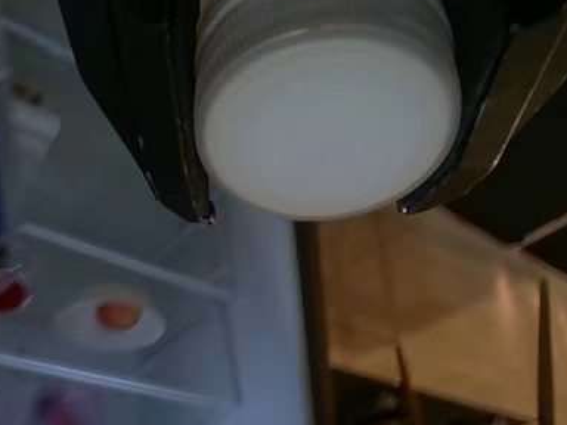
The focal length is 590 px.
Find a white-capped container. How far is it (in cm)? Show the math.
Pixel: (327, 112)
Endpoints: (198, 74), (455, 74)
Size in pixels = 455 - 198 = 257 px
True size ≈ 3.0 cm
Distance from the camera = focal length * true size / size in pixels = 590 * 3.0 / 257 = 6.9 cm
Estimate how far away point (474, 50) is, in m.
0.070
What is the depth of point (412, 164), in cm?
7.7
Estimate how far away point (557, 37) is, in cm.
6.5
